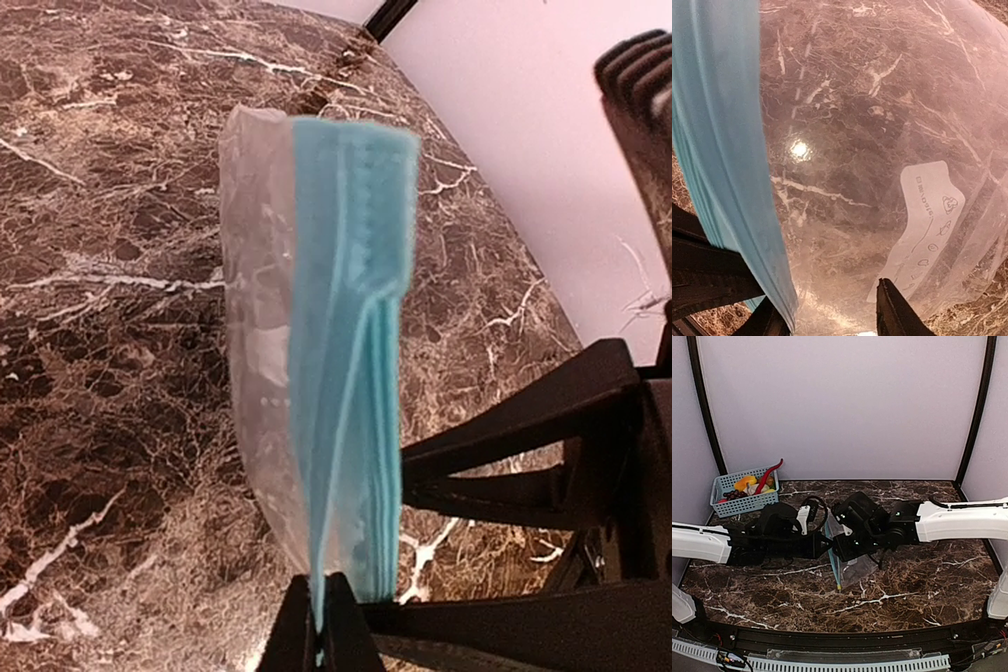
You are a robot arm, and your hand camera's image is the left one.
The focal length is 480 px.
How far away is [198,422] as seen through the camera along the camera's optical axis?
246 millimetres

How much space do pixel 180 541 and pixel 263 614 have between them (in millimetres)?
59

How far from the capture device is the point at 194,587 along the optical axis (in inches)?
8.11

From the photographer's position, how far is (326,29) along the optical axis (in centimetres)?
56.0

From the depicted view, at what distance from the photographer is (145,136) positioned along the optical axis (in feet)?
1.001

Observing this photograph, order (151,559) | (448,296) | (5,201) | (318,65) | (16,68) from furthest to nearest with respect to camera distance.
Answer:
1. (318,65)
2. (448,296)
3. (16,68)
4. (5,201)
5. (151,559)

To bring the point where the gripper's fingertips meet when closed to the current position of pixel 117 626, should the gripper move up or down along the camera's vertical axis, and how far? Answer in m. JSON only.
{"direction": "down", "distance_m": 0.079}

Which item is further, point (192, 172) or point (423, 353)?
point (423, 353)

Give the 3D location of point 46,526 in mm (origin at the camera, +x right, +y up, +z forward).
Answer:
(-129, -87, 178)

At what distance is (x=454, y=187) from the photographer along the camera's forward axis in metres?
0.543

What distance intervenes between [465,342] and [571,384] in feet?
1.028

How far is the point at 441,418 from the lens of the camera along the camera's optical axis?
1.175 ft

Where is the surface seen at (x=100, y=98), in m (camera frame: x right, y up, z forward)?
(-0.172, 0.176, 0.295)

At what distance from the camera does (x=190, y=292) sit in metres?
0.277

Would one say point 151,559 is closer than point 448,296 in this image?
Yes

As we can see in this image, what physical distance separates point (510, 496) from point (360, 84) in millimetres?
532

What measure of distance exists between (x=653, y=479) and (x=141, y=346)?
23.6 centimetres

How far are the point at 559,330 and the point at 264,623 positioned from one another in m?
0.484

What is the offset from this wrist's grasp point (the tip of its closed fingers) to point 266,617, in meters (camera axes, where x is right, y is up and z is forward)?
(-0.031, -0.091, 0.127)

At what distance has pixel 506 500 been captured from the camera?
133 millimetres

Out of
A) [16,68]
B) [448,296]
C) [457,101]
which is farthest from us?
[457,101]

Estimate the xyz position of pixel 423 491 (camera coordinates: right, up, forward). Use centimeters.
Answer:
(2.6, -4.5, 13.3)

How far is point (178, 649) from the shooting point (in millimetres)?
186

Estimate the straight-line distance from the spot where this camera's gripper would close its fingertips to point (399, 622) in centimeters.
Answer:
1.8

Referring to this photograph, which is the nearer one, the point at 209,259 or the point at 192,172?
the point at 209,259

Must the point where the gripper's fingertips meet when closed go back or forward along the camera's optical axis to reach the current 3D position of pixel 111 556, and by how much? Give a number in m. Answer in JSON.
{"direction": "forward", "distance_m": 0.097}

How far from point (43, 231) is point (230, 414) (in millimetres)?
151
